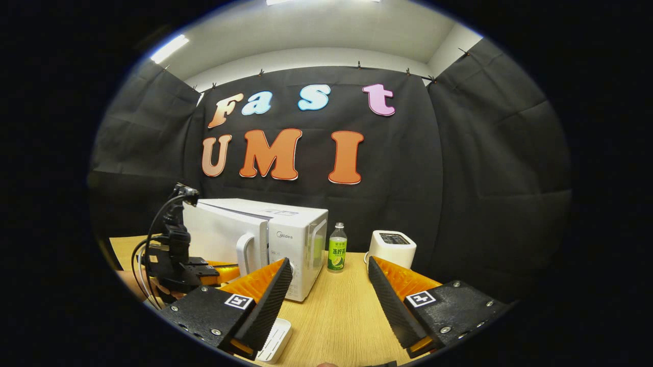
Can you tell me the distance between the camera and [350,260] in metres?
0.625

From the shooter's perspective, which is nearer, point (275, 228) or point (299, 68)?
point (275, 228)

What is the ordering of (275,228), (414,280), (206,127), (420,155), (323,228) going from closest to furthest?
(414,280) < (275,228) < (323,228) < (420,155) < (206,127)

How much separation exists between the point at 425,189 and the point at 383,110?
1.748ft

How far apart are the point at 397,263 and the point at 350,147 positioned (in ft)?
2.012

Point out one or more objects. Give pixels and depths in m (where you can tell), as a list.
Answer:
- bottle (335, 253): 0.510 m
- table (342, 310)
- microwave (265, 240): 0.300 m

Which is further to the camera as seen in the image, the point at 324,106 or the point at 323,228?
the point at 324,106

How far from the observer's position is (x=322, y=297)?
348 mm

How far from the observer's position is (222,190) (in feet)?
2.670

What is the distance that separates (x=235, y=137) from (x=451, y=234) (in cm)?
131.9

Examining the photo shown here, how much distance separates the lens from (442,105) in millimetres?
670

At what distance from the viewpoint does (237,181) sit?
80.9 centimetres

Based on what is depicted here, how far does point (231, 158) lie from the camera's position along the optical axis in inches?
31.94

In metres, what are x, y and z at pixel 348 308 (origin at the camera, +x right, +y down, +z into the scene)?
(0.053, 0.348, 0.296)

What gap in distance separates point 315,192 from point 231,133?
2.194ft

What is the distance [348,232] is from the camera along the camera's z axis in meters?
0.747

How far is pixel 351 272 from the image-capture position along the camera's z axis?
1.672 feet

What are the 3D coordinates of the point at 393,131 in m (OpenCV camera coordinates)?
(0.345, -0.334, 0.747)
